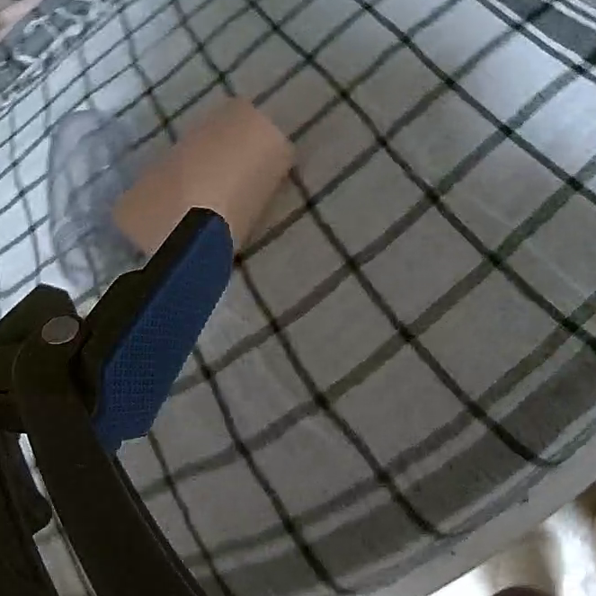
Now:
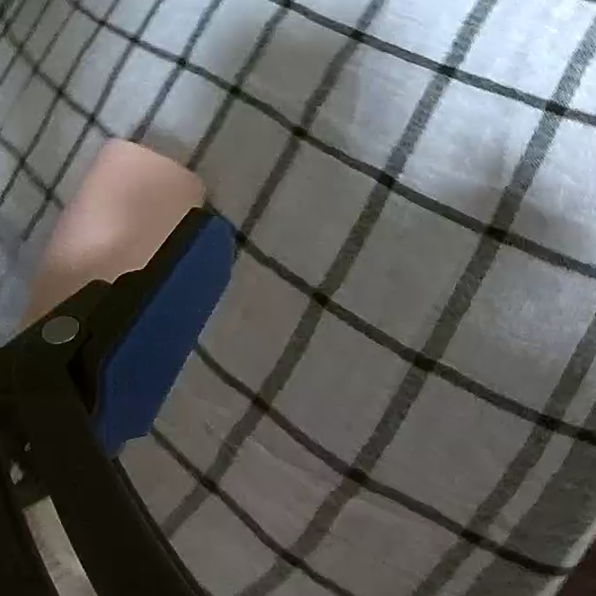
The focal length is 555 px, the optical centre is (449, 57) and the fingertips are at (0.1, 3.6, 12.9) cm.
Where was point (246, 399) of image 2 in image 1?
[265, 320]
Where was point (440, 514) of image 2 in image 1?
[368, 450]
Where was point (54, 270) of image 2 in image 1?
[148, 184]
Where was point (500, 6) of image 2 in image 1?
[563, 93]
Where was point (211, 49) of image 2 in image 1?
[335, 56]
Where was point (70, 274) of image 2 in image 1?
[159, 194]
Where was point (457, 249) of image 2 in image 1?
[463, 261]
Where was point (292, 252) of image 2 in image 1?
[344, 225]
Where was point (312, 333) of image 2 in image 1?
[334, 288]
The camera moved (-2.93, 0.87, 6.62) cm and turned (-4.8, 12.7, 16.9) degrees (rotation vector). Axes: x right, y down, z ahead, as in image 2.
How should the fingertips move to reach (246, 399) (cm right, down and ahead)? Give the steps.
Match in image 1: (265, 320)
Lens distortion: too large to triangulate
Depth by eye ≈ 19.5 cm
Right of the camera ≈ -8.8 cm
Down from the camera ≈ 14.8 cm
From the fingertips = (right, down, depth) - fingertips = (-8.8, 14.8, 19.5) - (0.1, 3.6, 12.9) = (-8.9, 11.2, 6.6) cm
If I closed now, would that point be between the fingertips? no
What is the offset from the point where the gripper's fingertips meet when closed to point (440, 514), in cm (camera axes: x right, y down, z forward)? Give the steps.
Match in image 1: (368, 450)
Lens distortion: too large to triangulate
Depth by eye ≈ 15.6 cm
Right of the camera ≈ -0.4 cm
Down from the camera ≈ 17.2 cm
From the fingertips = (right, down, depth) - fingertips = (-0.4, 17.2, 15.6) - (0.1, 3.6, 12.9) = (-0.5, 13.6, 2.7) cm
If I closed now, would that point be between the fingertips? no
